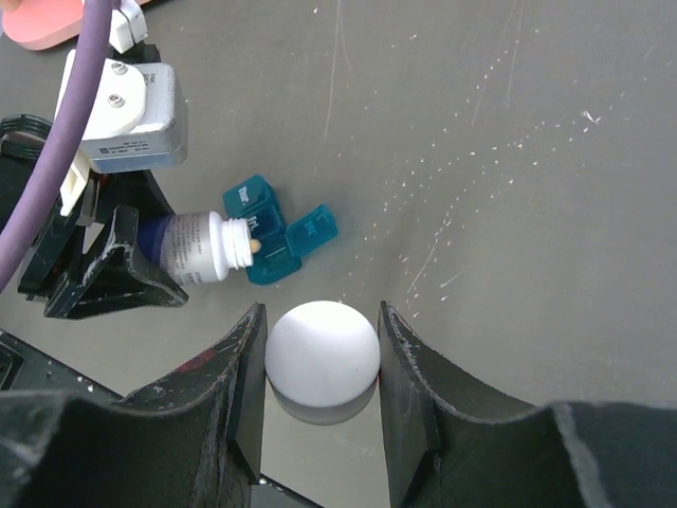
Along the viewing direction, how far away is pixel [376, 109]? 35.3 cm.
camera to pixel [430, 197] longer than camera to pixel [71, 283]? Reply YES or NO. YES.
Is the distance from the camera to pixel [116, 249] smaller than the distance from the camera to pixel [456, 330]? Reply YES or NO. YES.
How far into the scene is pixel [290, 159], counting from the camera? 36.8 cm.
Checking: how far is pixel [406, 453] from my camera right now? 8.3 cm.
